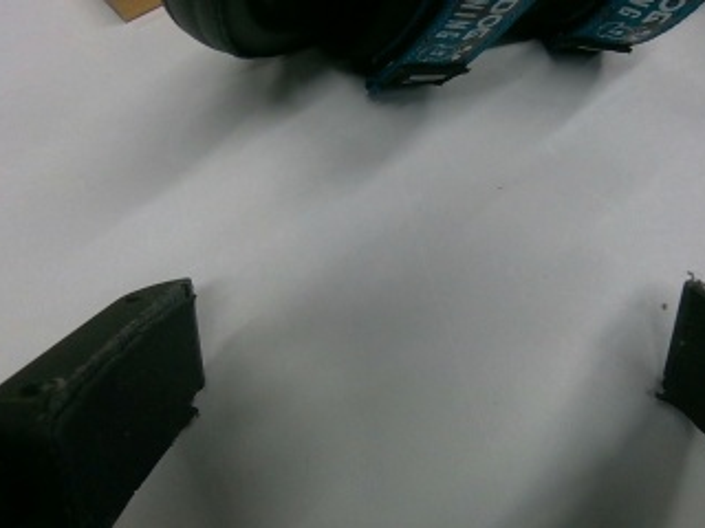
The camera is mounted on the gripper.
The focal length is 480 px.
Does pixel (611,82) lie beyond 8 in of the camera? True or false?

False.

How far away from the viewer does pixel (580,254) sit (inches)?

4.2 in.

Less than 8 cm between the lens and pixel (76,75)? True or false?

False.

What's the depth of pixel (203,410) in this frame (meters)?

0.098 m.

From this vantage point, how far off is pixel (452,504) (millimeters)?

87 mm.

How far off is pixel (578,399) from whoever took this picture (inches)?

3.7 in.

